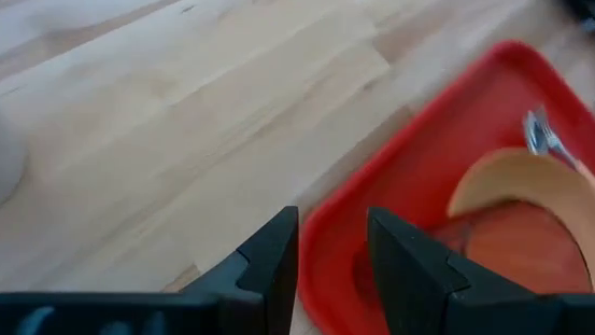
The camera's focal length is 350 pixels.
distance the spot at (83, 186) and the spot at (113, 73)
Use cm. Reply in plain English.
I'd say 10.4 cm.
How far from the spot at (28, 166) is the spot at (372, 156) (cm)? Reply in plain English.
About 30.3 cm.
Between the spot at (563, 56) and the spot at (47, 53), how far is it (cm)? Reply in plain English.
approx 65.0 cm
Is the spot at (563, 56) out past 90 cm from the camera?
No
